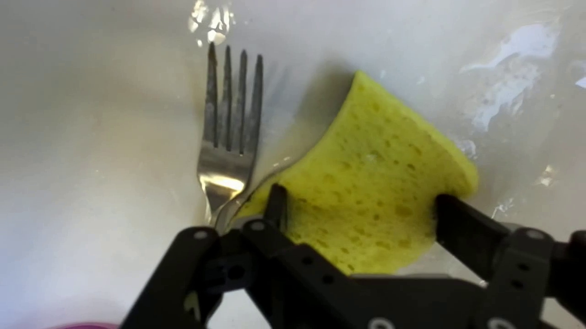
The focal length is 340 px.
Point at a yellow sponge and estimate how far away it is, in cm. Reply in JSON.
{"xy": [365, 183], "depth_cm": 14.9}
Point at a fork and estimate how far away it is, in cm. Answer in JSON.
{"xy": [230, 127], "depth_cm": 15.6}
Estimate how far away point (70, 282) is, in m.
0.189
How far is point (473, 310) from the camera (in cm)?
7.6
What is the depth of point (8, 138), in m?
0.166
